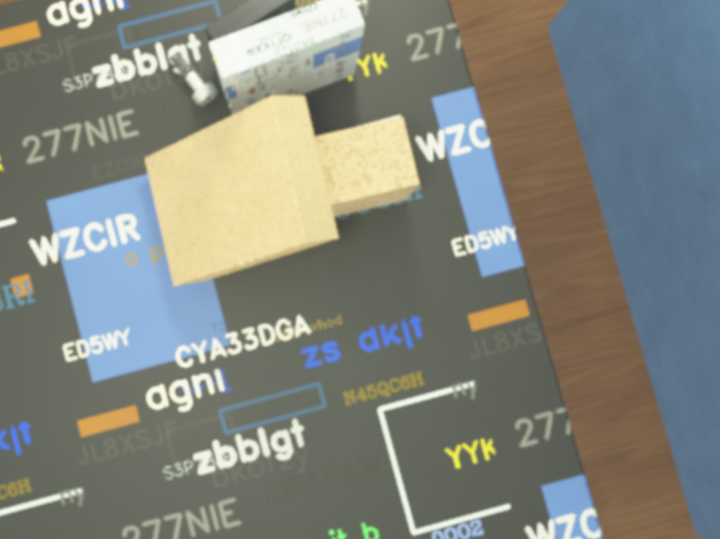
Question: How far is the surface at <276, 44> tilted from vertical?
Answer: 90°

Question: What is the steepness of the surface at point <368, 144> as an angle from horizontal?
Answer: 0°

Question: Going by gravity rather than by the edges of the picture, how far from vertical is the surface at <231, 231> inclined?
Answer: 43°

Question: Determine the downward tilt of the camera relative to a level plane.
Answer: 85°

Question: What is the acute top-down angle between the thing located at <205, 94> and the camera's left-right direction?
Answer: 52°

